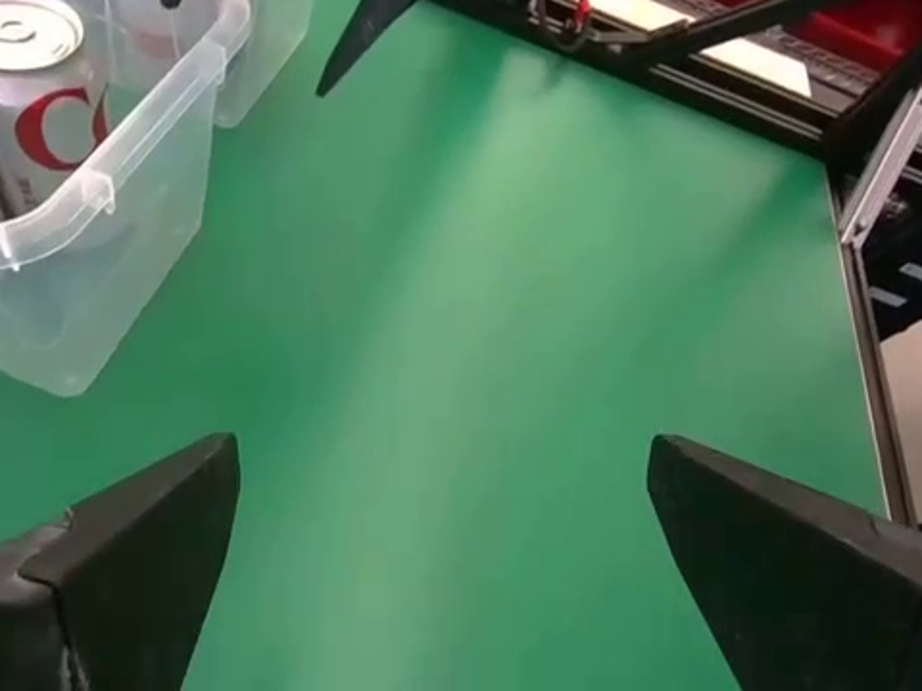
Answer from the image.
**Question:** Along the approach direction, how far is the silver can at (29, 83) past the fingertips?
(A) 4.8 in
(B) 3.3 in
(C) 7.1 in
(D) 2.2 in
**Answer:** (C) 7.1 in

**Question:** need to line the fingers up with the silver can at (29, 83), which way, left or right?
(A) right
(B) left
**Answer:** (B) left

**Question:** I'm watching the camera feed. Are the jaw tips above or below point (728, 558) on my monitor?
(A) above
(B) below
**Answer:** (A) above

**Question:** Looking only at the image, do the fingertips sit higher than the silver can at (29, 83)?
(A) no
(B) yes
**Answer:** (A) no

